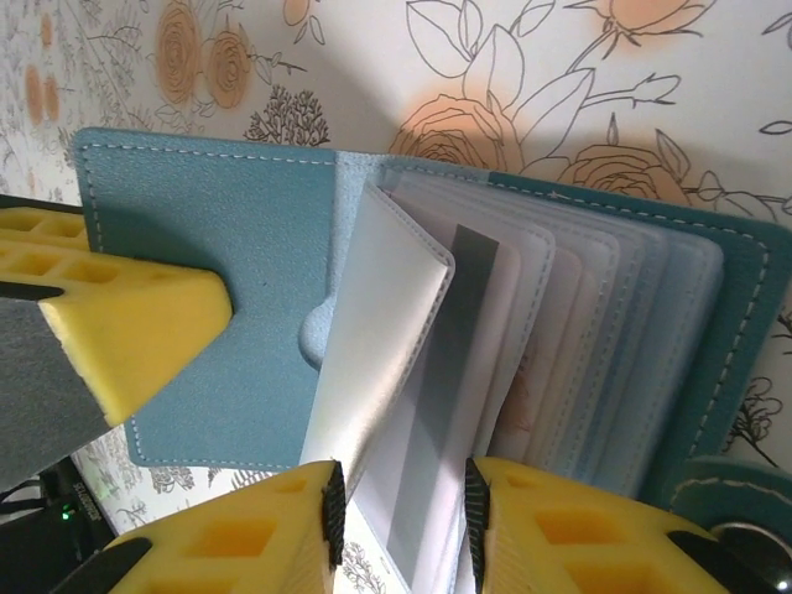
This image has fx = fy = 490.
[request] Can you confirm the jaws are lined up with the pale credit card at (452, 370) to within 0.94 centimeters?
Options: No | Yes
[reply] No
[request] You're looking through the wrist camera. How would you move to aim straight at the cover at (235, 260)?
Options: 4 centimeters right, 3 centimeters down | 4 centimeters right, 3 centimeters up | 4 centimeters left, 3 centimeters down | 4 centimeters left, 3 centimeters up
[reply] 4 centimeters left, 3 centimeters up
[request] Give the depth of the cover at (235, 260) relative to the camera.
Options: 7 centimeters | 21 centimeters | 12 centimeters | 35 centimeters
[reply] 12 centimeters
[request] How far forward along the tool axis does the pale credit card at (452, 370) sit relative to the gripper's fingertips? A rough figure will do.
[reply] 1 centimeter
